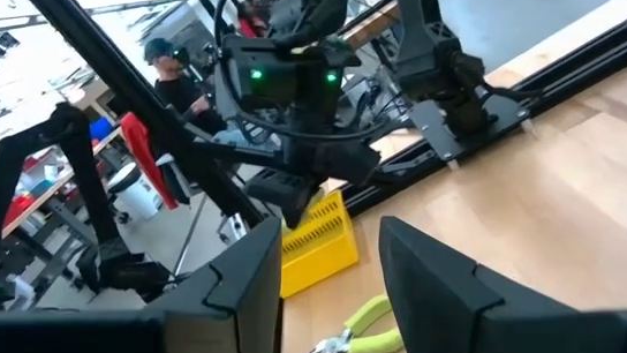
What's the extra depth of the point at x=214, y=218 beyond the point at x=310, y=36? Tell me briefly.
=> 2.96 meters farther.
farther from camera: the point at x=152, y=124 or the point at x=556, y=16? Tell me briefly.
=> My answer is the point at x=556, y=16.
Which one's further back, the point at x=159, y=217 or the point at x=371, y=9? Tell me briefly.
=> The farther one is the point at x=159, y=217.
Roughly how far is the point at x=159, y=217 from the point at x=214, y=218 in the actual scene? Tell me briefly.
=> Just about 1.40 meters.
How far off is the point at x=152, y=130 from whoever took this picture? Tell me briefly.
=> The point at x=152, y=130 sits about 0.51 meters away.
